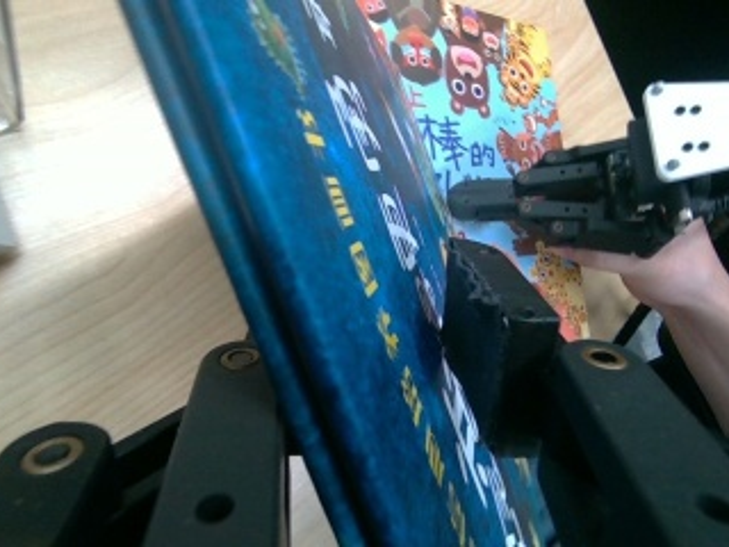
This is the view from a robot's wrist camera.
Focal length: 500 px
### Estimate, in the real 3D scene, the distance from the surface at <443, 402> to the blue picture book at pixel <338, 172>. In mm, please. Just the number.
51

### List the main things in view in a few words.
Two books, black grippers, a person's hand, a wooden table

### What's the distance between the surface at <39, 149> and the surface at <263, 197>? In mm, please. Just the number.
226

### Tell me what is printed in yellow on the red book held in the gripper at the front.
The held book is blue; its yellow print is lettering.

### Estimate depth: the surface at <443, 402>. In mm, please. Just the number.
103

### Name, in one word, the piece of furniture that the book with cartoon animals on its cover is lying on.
Table

